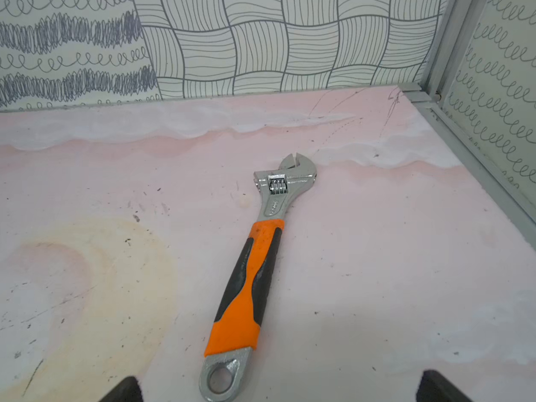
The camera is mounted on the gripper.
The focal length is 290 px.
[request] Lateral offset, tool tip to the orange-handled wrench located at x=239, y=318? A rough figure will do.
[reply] left: 23 millimeters
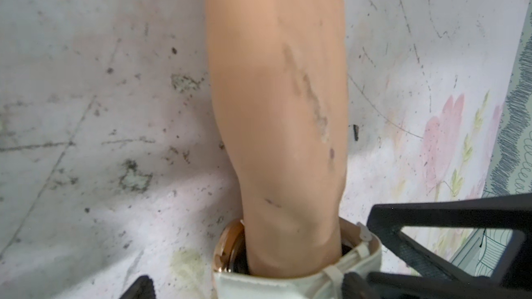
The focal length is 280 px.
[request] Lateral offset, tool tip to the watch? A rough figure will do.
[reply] right: 22 millimeters
